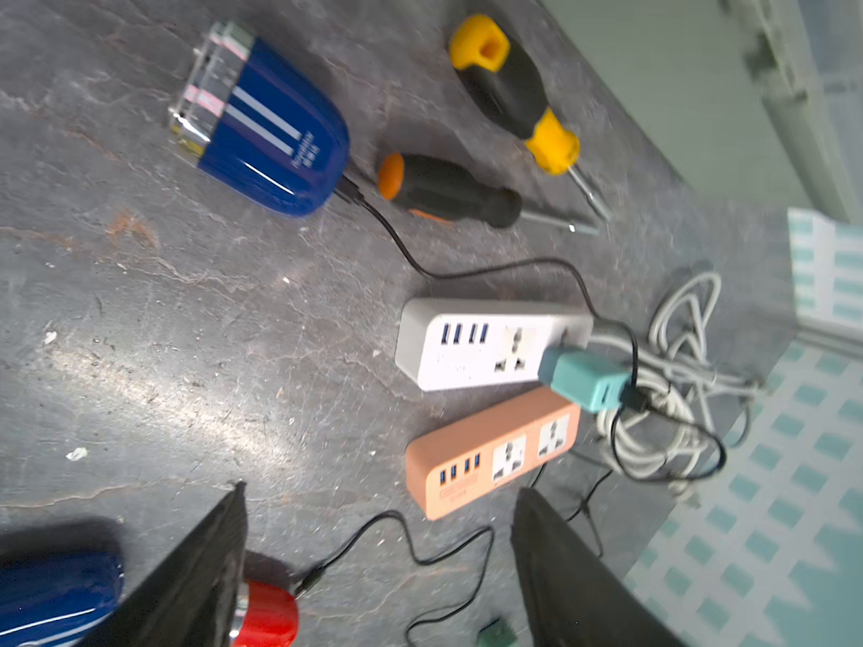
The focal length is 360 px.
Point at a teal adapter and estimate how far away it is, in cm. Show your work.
Location: (581, 376)
Edges: (572, 401), (592, 352)
Apparent size = sqrt((592 - 572)**2 + (401 - 352)**2) = 53 px
True size ~ 3.7 cm
Depth = focal length * true size / apparent size = 360 * 3.7 / 53 = 25.1 cm
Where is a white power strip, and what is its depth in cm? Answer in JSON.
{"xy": [469, 342], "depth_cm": 23.4}
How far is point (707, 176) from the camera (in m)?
0.292
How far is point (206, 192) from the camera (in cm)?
17.3
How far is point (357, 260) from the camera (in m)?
0.217
